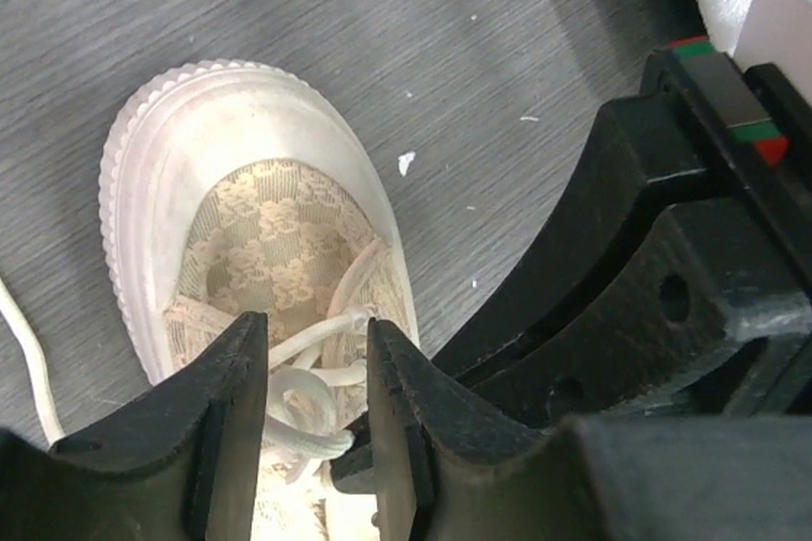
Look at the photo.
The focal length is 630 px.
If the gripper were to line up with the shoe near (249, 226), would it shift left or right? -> left
